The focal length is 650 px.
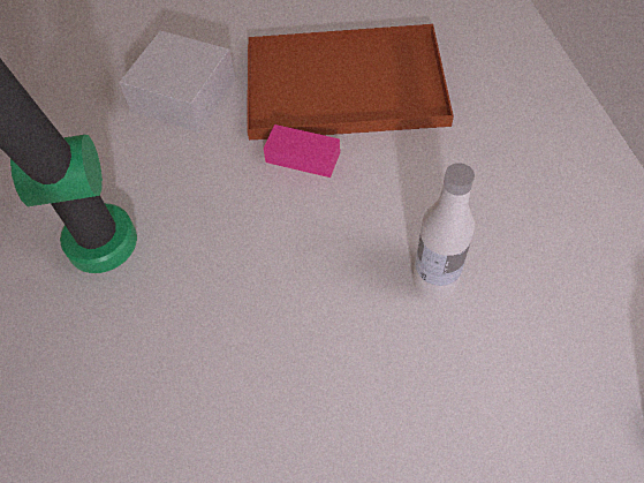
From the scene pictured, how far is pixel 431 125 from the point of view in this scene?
1.01m

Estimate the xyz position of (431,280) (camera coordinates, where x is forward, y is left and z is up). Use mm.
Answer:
(822, -137, -49)

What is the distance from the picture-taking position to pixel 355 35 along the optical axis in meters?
1.11

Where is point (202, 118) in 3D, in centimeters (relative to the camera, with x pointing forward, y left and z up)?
(102.0, 18.9, 19.5)

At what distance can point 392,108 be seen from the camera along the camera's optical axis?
1036mm

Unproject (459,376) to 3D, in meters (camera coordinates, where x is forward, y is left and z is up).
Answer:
(0.807, -0.168, -0.165)

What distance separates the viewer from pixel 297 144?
96.6 cm

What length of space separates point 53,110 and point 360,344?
0.65m

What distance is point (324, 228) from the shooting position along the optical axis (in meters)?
0.93

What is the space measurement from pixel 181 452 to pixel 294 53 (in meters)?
0.68

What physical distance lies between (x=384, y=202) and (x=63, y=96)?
57.5 cm

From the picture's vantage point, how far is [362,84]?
106.7cm

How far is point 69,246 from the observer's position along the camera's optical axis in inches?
34.80

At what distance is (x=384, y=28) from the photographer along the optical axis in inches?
43.55

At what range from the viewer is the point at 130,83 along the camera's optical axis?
3.275 ft
